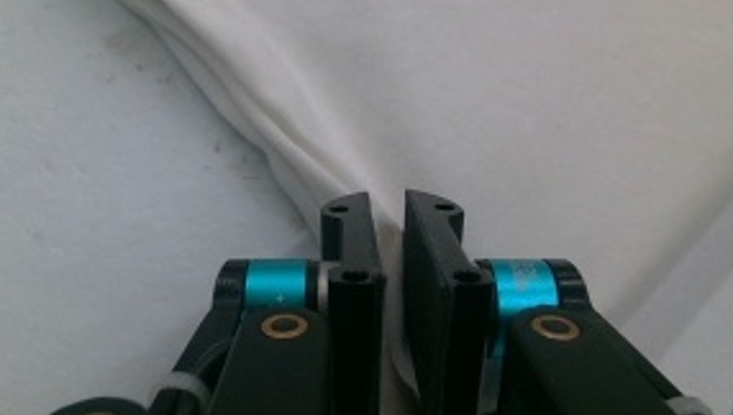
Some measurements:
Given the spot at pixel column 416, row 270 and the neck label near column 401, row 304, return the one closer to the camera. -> Neck label not found.
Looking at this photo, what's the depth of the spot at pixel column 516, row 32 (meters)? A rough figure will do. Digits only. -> 0.15
